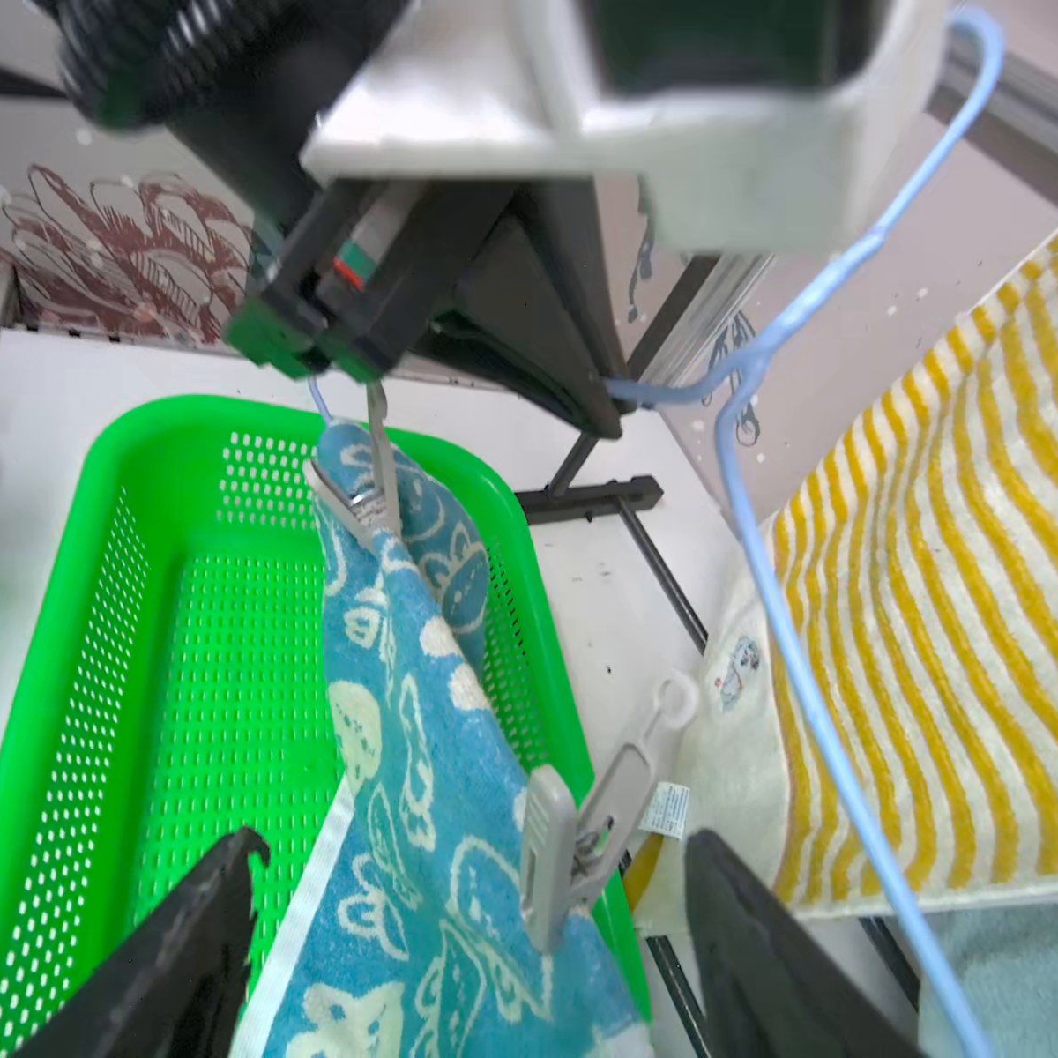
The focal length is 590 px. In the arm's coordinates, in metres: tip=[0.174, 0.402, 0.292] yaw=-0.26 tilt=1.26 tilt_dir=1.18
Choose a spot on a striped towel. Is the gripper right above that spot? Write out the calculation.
Striped towel: pixel (1047, 548)
Where the gripper would land: (251, 1044)
Offset right in the picture ≈ 0.241 m
Offset up in the picture ≈ 0.131 m
Picture right, in the arm's axes = (cos(yaw), sin(yaw)) = (cos(-0.26), sin(-0.26)) = (0.966, -0.257)
Picture up, in the arm's axes = (-sin(yaw), cos(yaw)) = (0.257, 0.966)
Move = offset right × picture right + offset up × picture up = 0.241 × (0.966, -0.257) + 0.131 × (0.257, 0.966) = (0.266, 0.065) m
New position = tip + move = (0.174, 0.402) + (0.266, 0.065) = (0.440, 0.467) m
Distance to move = √(0.266² + 0.065²) = 0.274 m
Lined up (within 0.02 m)? 0.274 ≥ 0.02, so no
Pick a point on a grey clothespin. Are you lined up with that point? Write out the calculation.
Grey clothespin: pixel (571, 843)
Where the gripper would land: (251, 1044)
Offset right in the picture ≈ 0.036 m
Offset up in the picture ≈ 0.016 m
Picture right, in the arm's axes = (cos(yaw), sin(yaw)) = (cos(-0.26), sin(-0.26)) = (0.966, -0.257)
Picture up, in the arm's axes = (-sin(yaw), cos(yaw)) = (0.257, 0.966)
Move = offset right × picture right + offset up × picture up = 0.036 × (0.966, -0.257) + 0.016 × (0.257, 0.966) = (0.039, 0.006) m
New position = tip + move = (0.174, 0.402) + (0.039, 0.006) = (0.213, 0.408) m
Distance to move = √(0.039² + 0.006²) = 0.039 m
Lined up (within 0.02 m)? 0.039 ≥ 0.02, so no
